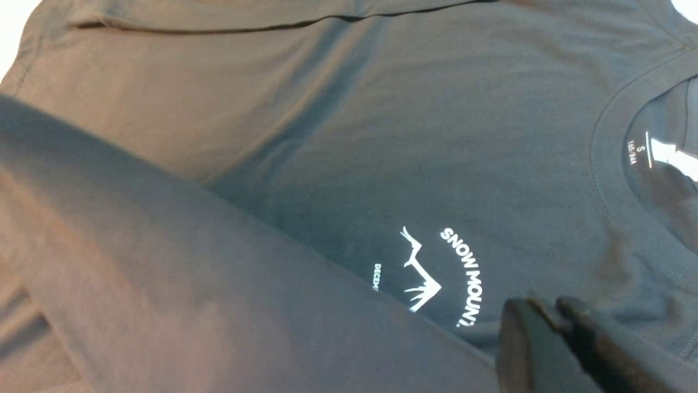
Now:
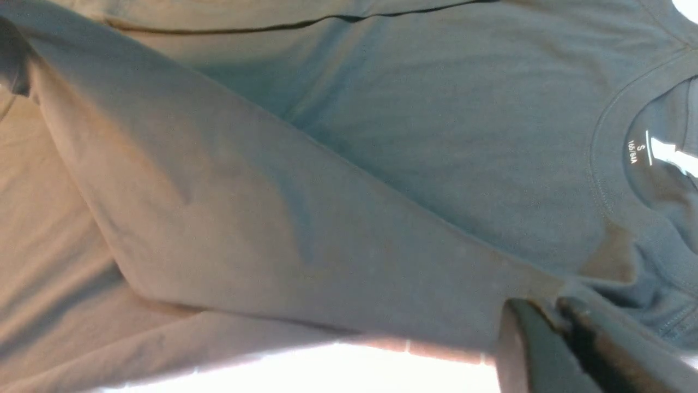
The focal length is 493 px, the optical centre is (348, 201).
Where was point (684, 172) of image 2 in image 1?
[683, 175]
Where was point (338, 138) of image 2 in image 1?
[338, 138]
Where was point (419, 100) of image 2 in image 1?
[418, 100]
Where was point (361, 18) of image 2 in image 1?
[360, 18]
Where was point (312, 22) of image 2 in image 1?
[311, 22]
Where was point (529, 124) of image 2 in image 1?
[529, 124]
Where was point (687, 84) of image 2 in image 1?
[686, 84]
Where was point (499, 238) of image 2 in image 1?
[498, 238]
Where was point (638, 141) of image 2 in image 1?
[637, 142]
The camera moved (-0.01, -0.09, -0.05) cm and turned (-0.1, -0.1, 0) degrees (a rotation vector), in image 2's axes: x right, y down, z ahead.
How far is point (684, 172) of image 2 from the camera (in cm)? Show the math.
In image 1: (683, 175)
Lens distortion: small
Without the rotation = (683, 175) rotated by (0.1, 0.1, 0) degrees = (684, 174)
Parallax in y = 174 - 172 = 2 px, too small to triangulate
Estimated depth ≈ 34.2 cm
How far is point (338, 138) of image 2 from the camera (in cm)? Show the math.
In image 1: (338, 138)
Lens distortion: small
Without the rotation = (338, 138) rotated by (0.1, 0.1, 0) degrees = (339, 137)
Parallax in x = 339 - 338 = 1 px, too small to triangulate
Estimated depth ≈ 40.8 cm
